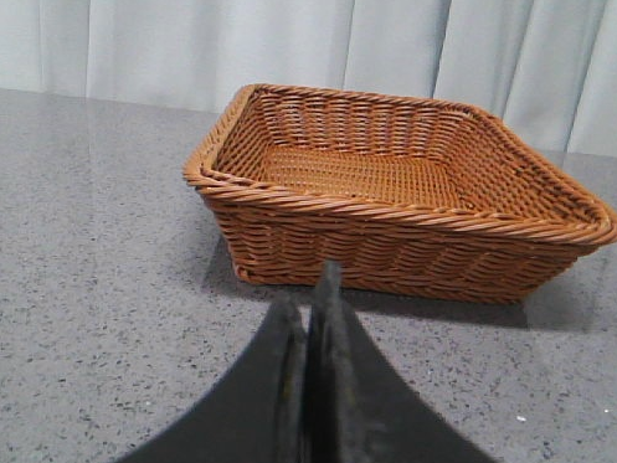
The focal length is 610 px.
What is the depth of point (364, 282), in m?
0.351
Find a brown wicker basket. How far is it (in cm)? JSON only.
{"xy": [418, 193], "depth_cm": 52.0}
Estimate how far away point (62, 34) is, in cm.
73.6
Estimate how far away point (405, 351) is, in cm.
30.7
